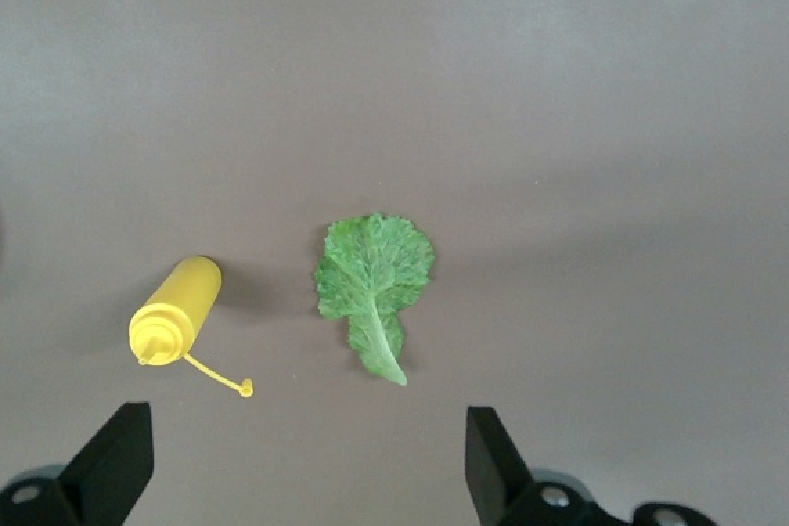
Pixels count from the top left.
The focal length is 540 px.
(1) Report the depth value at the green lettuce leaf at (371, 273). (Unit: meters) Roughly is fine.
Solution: 0.52 metres
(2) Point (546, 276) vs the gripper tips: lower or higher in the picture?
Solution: higher
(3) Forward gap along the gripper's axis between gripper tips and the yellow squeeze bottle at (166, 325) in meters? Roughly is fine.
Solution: 0.22 metres
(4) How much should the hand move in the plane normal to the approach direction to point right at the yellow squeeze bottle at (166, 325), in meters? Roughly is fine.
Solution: 0.12 metres left / 0.04 metres down
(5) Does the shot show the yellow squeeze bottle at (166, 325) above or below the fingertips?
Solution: above
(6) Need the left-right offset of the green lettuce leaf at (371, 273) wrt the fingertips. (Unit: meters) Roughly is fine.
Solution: 0.04 metres right
